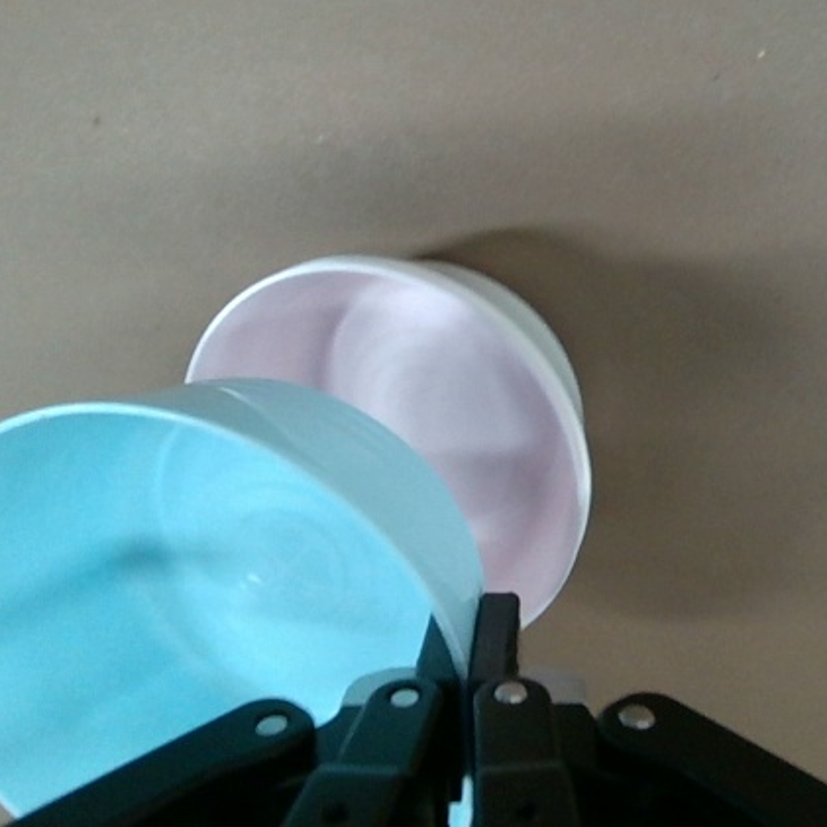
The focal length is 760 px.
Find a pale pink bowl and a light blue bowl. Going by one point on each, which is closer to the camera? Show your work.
Pale pink bowl: at (425, 395), depth ≈ 24.8 cm
Light blue bowl: at (150, 572), depth ≈ 18.7 cm
Depths: 18.7 < 24.8
Answer: light blue bowl
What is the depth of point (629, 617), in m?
0.266
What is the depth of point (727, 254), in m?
0.217
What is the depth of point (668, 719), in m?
0.108
